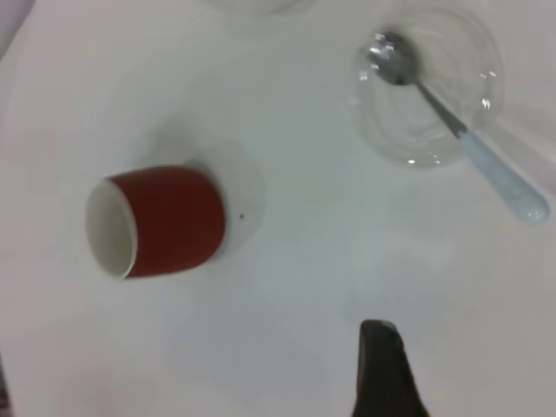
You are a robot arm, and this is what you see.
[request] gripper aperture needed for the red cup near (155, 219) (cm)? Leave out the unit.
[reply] 11.3
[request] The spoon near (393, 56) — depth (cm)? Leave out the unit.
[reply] 31.2
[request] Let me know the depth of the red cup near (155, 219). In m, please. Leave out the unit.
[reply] 0.397
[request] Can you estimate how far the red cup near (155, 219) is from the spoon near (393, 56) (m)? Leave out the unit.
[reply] 0.204
